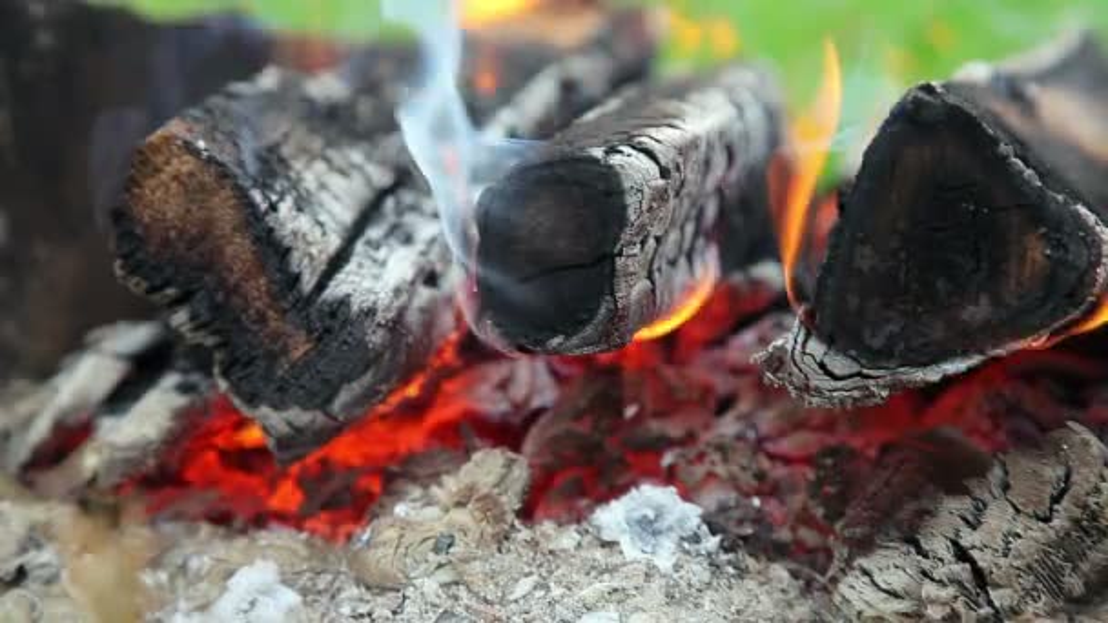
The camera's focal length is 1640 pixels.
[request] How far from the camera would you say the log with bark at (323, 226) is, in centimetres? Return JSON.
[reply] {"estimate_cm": 51.1}
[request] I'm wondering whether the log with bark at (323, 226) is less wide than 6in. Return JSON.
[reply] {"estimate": true}
